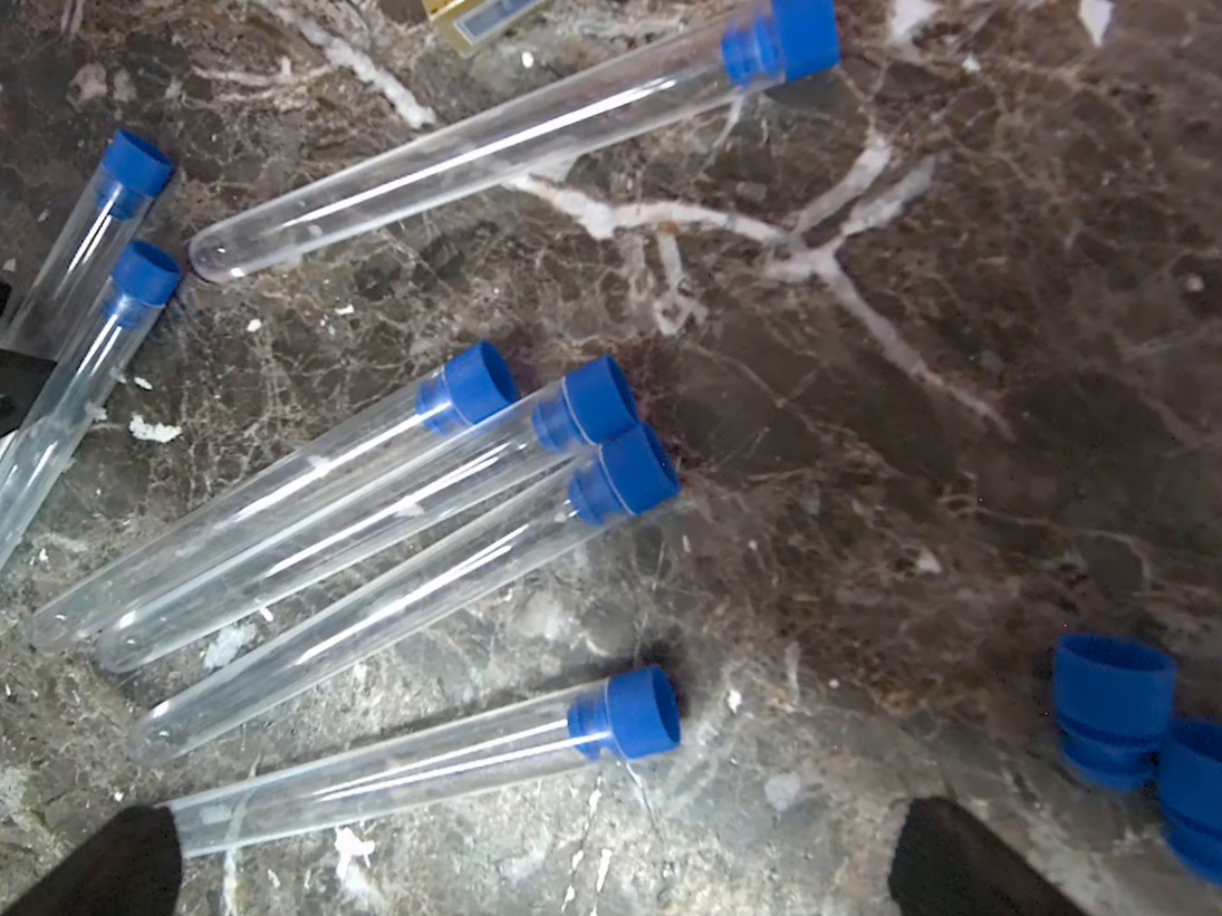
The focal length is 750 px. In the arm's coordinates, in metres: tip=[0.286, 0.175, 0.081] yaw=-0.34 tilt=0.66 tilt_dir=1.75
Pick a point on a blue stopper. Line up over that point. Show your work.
Blue stopper: pixel (627, 717)
Spot straight below the gripper: (632, 722)
Error right in the image ≈ 0.000 m
Error up in the image ≈ 0.001 m
Image right, in the arm's axes = (cos(yaw), sin(yaw)) = (cos(-0.34), sin(-0.34)) = (0.943, -0.333)
Image up, in the arm's axes = (-sin(yaw), cos(yaw)) = (0.333, 0.943)
Move = error right × image right + error up × image up = 0.000 × (0.943, -0.333) + 0.001 × (0.333, 0.943) = (0.000, 0.001) m
Goal = tip + move = (0.286, 0.175) + (0.000, 0.001) = (0.286, 0.176) m
Distance to move = √(0.000² + 0.001²) = 0.001 m
Lined up to begin with (within 0.02 m)? 0.001 < 0.02, so yes
